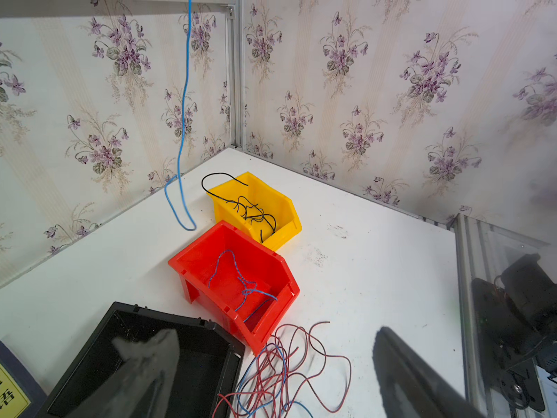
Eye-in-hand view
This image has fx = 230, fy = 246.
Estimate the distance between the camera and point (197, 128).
70.7cm

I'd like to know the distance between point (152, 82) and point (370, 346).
67.4cm

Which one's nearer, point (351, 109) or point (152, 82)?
point (152, 82)

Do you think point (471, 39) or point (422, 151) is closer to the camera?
point (471, 39)

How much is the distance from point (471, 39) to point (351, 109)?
27.4cm

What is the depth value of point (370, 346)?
37.8cm

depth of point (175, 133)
64.6cm

